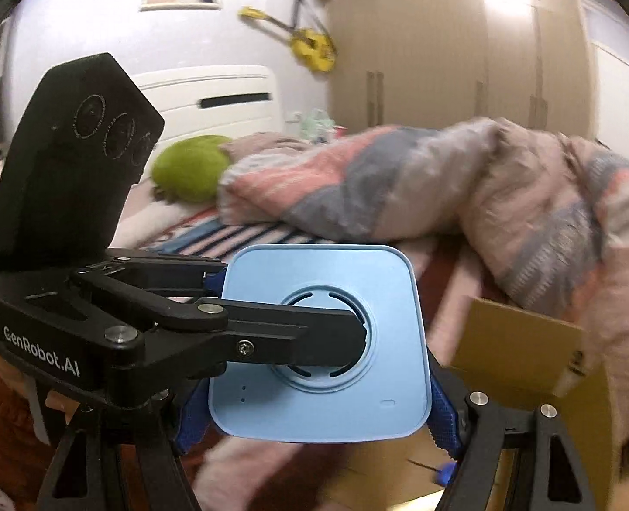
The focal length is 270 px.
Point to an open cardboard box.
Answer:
(521,345)

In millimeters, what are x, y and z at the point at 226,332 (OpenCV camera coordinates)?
(-21, 18, 61)

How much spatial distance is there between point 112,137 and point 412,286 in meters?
0.143

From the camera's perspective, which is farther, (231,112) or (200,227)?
(231,112)

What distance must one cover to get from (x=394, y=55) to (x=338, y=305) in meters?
2.230

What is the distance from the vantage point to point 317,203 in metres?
0.667

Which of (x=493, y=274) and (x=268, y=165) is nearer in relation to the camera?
(x=493, y=274)

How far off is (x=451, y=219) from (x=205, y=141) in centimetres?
79.3

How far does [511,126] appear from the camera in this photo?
397 mm

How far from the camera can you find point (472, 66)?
129.4 centimetres

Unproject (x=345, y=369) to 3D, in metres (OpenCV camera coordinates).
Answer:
(0.011, 0.038, 0.085)

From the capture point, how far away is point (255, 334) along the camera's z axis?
0.212 feet

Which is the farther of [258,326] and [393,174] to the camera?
[393,174]

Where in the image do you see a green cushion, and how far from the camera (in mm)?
(190,170), 728 mm

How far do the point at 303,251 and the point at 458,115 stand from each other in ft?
6.782

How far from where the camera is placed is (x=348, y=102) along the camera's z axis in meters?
2.013

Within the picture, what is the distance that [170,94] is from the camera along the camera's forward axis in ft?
3.098

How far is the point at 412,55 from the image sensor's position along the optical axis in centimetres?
150.0

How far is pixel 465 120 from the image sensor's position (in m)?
1.547
